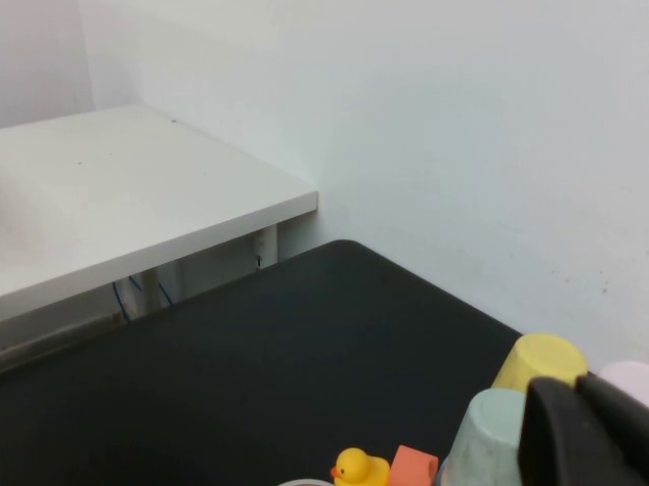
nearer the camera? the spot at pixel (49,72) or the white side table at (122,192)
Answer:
white side table at (122,192)
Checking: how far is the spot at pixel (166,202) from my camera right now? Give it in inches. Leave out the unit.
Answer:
35.4
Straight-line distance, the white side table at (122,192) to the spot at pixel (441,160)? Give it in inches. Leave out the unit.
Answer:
18.9
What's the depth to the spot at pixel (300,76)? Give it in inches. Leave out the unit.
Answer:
35.1
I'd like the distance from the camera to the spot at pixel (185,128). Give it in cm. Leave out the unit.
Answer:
117.9
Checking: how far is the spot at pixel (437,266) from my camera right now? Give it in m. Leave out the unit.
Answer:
0.794
